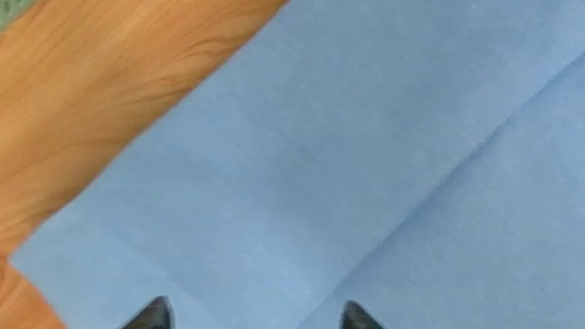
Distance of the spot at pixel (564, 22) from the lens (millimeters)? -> 264 mm
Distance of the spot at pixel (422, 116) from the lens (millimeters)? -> 276 mm
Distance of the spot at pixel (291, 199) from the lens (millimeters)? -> 288 mm
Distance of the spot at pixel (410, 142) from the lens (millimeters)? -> 278 mm
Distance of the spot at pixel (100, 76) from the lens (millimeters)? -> 289 mm
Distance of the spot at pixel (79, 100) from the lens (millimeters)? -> 292 mm
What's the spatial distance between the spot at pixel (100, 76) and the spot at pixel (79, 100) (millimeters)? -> 14 mm
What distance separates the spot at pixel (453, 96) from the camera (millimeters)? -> 273 mm
